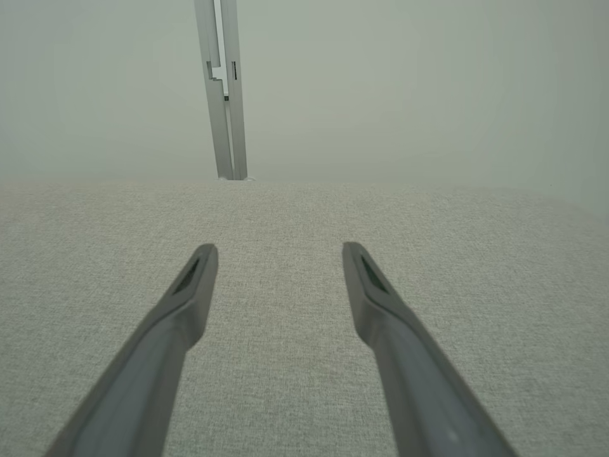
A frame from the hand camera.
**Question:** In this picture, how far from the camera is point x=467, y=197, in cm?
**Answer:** 44.7cm

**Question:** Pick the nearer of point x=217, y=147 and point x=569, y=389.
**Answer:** point x=569, y=389

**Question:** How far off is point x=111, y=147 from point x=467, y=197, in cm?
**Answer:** 78.0cm

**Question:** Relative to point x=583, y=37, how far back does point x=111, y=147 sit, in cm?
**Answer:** 10.9cm

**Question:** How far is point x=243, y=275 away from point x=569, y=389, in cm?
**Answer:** 24.0cm

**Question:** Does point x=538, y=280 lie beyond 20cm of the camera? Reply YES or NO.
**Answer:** YES

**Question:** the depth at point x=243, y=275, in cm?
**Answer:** 27.4cm

